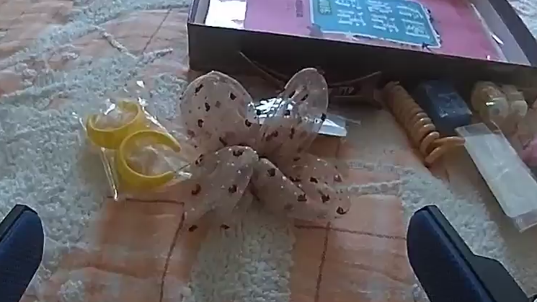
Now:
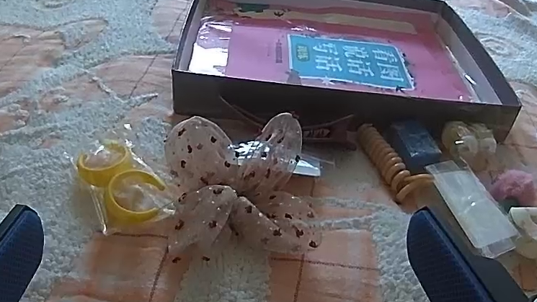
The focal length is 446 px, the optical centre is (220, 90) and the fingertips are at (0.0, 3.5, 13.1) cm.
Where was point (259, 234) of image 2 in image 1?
[282, 199]
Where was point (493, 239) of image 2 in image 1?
[525, 209]
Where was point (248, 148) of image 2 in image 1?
[270, 105]
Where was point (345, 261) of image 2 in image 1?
[373, 230]
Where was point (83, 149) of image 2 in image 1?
[93, 109]
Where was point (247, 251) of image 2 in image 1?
[269, 218]
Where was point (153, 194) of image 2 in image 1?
[167, 156]
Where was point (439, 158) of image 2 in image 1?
[469, 119]
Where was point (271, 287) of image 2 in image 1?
[294, 257]
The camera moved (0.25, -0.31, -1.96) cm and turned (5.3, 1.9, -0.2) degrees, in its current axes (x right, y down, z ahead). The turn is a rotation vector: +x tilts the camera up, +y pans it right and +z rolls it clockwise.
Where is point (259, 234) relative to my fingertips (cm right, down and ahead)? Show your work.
Same point in image 1: (282, 199)
Lens distortion: too large to triangulate
Depth ≈ 23.3 cm
Right of the camera ≈ 2.1 cm
Down from the camera ≈ 7.8 cm
From the fingertips = (right, down, depth) - fingertips = (2.1, 7.8, 23.3) - (0.0, 3.5, 13.1) = (2.1, 4.3, 10.2) cm
Between the fingers? no
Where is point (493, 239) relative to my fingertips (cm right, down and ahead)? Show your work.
Same point in image 1: (525, 209)
Lens distortion: too large to triangulate
Depth ≈ 23.2 cm
Right of the camera ≈ 17.3 cm
Down from the camera ≈ 9.4 cm
From the fingertips = (right, down, depth) - fingertips = (17.3, 9.4, 23.2) - (0.0, 3.5, 13.1) = (17.3, 5.9, 10.1) cm
Between the fingers? no
